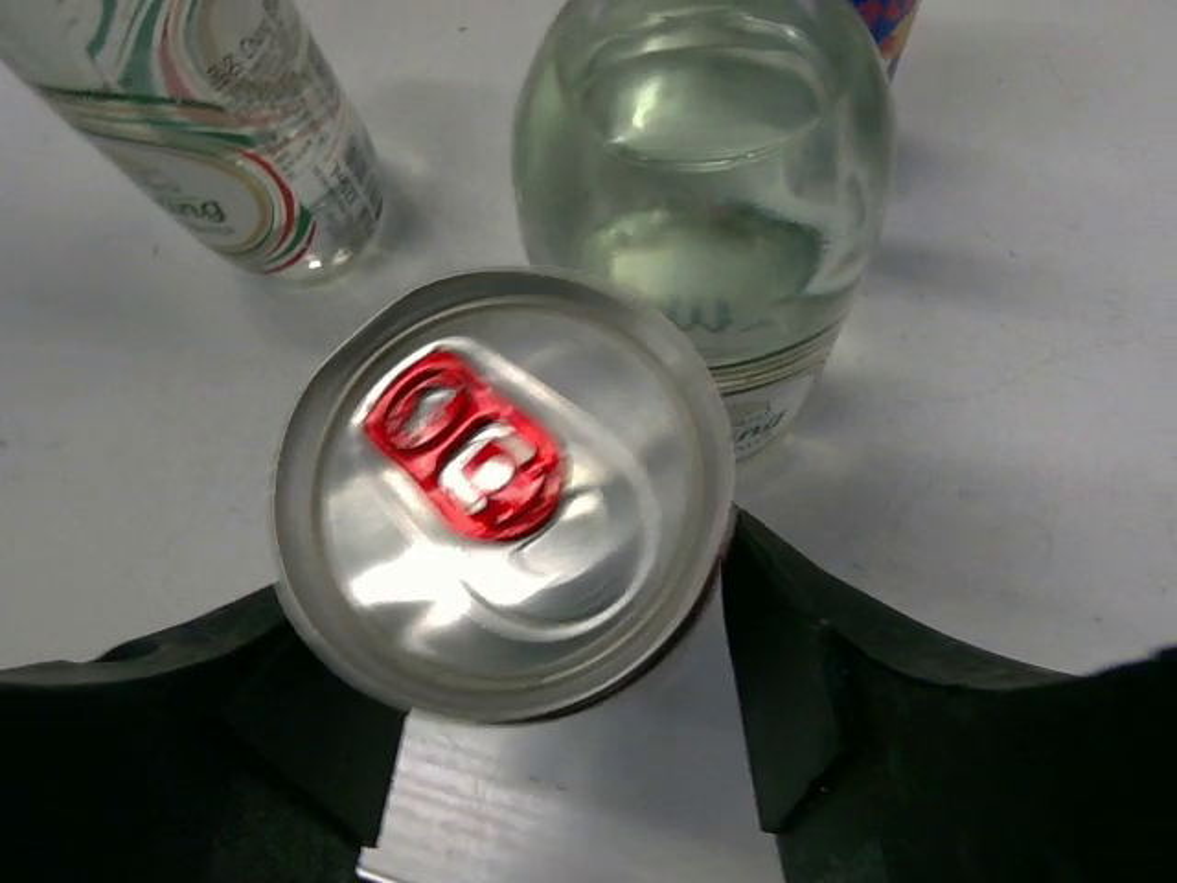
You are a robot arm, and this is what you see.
Quick one: is the can at (x=504, y=479) under 0.07 m wide?
Yes
